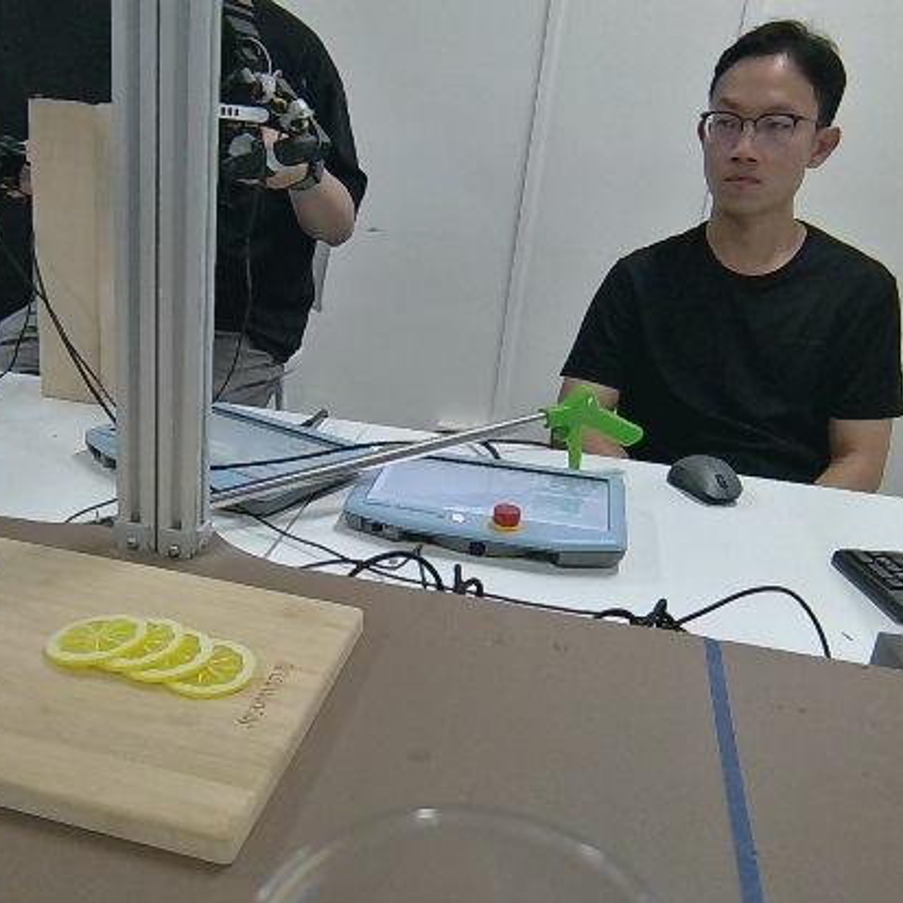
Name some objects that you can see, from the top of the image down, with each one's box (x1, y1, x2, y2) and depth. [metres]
- silver aluminum post: [112, 0, 221, 558], 0.618 m
- wooden board: [28, 98, 118, 404], 1.297 m
- black computer mouse: [667, 455, 743, 505], 1.254 m
- yellow lemon slice: [44, 614, 146, 667], 0.596 m
- yellow lemon slice: [98, 619, 186, 673], 0.596 m
- yellow lemon slice: [125, 628, 214, 682], 0.591 m
- yellow lemon slice: [164, 641, 258, 700], 0.583 m

